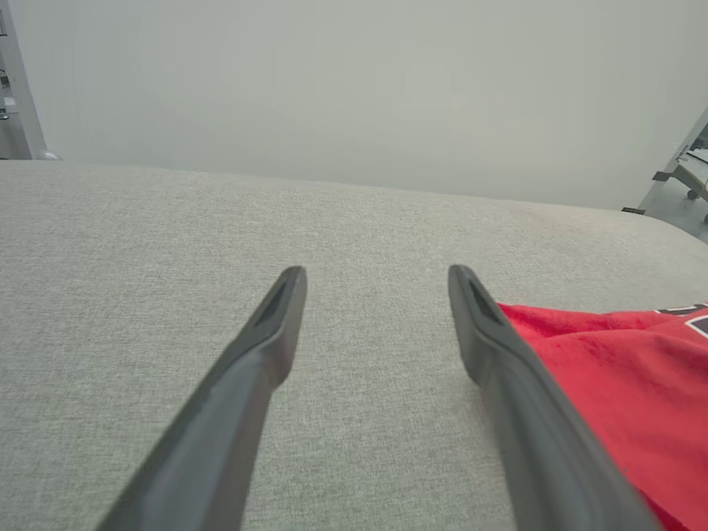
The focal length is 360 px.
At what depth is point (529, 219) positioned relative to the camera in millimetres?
452

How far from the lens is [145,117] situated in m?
0.583

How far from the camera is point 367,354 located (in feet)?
0.760

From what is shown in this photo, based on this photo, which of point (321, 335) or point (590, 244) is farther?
point (590, 244)

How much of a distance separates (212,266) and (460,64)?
52.2 cm

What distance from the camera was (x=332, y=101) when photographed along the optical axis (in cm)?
58.7

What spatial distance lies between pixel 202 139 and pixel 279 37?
21.4 cm

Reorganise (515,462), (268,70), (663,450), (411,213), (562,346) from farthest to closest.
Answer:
1. (268,70)
2. (411,213)
3. (562,346)
4. (663,450)
5. (515,462)

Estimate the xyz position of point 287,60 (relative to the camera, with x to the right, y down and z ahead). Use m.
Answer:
(-0.102, -0.318, 0.544)

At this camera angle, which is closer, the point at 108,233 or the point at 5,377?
the point at 5,377

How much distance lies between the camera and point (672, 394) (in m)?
0.214

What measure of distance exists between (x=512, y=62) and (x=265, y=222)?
1.674 feet

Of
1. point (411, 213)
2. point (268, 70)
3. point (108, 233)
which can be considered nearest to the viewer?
point (108, 233)

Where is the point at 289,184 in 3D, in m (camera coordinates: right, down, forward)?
(-0.075, -0.096, 0.418)

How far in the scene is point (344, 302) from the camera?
26.3 centimetres

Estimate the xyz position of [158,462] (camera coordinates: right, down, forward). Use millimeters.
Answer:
(-30, 31, 56)

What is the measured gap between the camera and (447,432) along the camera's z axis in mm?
202

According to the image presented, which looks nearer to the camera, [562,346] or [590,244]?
[562,346]

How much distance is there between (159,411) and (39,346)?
0.082 m

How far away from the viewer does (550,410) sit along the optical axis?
2.52 inches

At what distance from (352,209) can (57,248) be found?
249mm

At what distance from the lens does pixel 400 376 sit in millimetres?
223

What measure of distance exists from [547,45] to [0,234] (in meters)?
0.727
